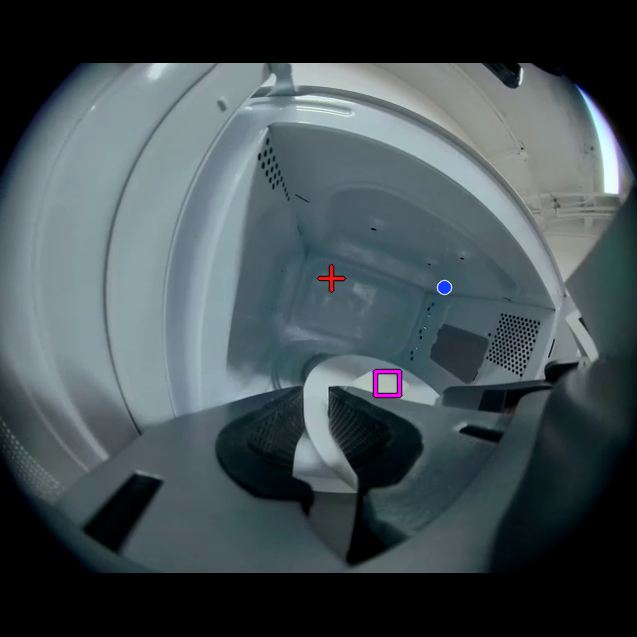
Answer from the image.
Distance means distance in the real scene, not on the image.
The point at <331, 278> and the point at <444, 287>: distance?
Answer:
Roughly 8.6 in.
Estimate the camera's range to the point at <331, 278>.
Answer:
Roughly 12.0 in.
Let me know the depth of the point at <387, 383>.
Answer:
Roughly 6.1 in.
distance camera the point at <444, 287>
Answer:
Roughly 8.8 in.
